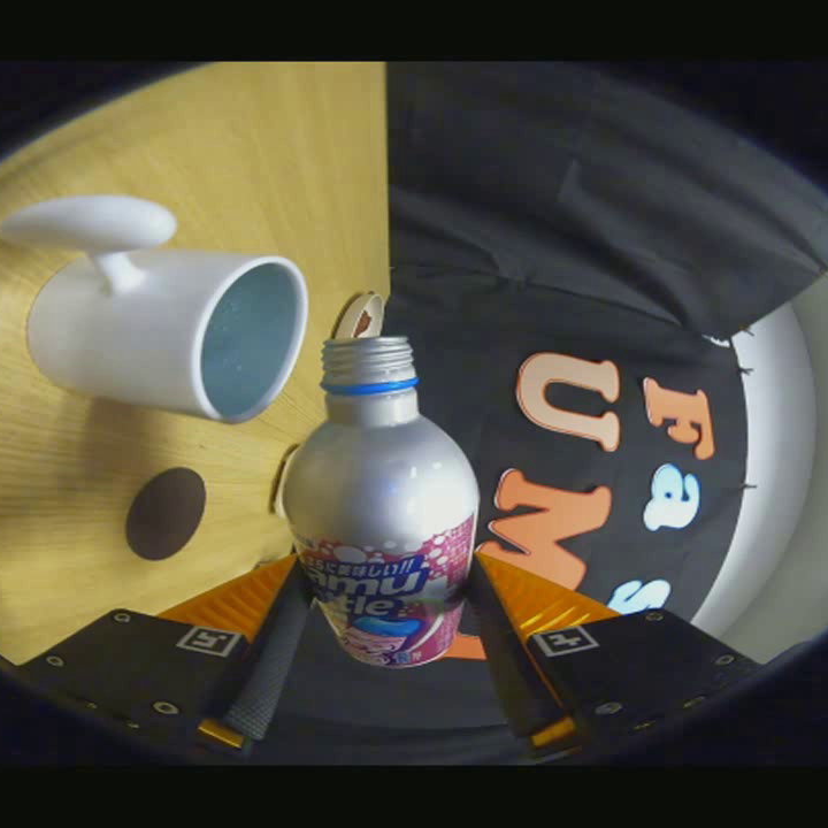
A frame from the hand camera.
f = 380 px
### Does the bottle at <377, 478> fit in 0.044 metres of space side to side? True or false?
false

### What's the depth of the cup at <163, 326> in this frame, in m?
The camera is 0.093 metres from the cup at <163, 326>.

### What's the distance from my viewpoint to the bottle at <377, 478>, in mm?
I'd estimate 101 millimetres.

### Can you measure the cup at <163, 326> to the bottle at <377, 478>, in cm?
I get 8.0 centimetres.

